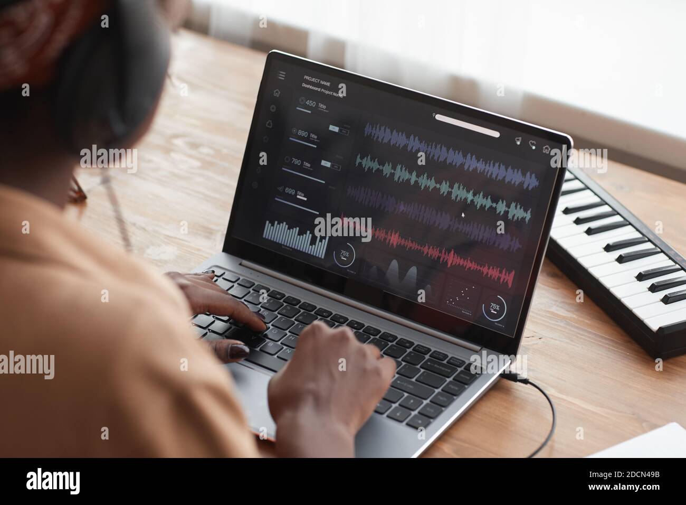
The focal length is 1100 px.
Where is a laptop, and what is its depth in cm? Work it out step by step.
Location: (384, 240)
Opposite edges: (333, 67), (439, 433)
Apparent size = sqrt((439 - 333)**2 + (433 - 67)**2) = 381 px
Actual size ~ 36.9 cm
Distance = focal length * actual size / apparent size = 1100 * 36.9 / 381 = 106.5 cm
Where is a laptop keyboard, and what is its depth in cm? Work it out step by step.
Location: (294, 314)
Opposite edges: (199, 314), (461, 392)
Apparent size = sqrt((461 - 199)**2 + (392 - 314)**2) = 273 px
Actual size ~ 25.7 cm
Distance = focal length * actual size / apparent size = 1100 * 25.7 / 273 = 103.6 cm
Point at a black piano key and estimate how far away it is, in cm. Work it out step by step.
Location: (594, 217)
Opposite edges: (574, 222), (616, 212)
Apparent size = sqrt((616 - 574)**2 + (222 - 212)**2) = 43 px
Actual size ~ 4.8 cm
Distance = focal length * actual size / apparent size = 1100 * 4.8 / 43 = 122.8 cm
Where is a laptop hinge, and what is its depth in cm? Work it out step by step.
Location: (362, 307)
Opposite edges: (240, 262), (479, 348)
Apparent size = sqrt((479 - 240)**2 + (348 - 262)**2) = 254 px
Actual size ~ 24.9 cm
Distance = focal length * actual size / apparent size = 1100 * 24.9 / 254 = 107.8 cm
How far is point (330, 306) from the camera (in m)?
1.088
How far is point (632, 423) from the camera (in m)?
0.999
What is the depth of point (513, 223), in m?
1.028
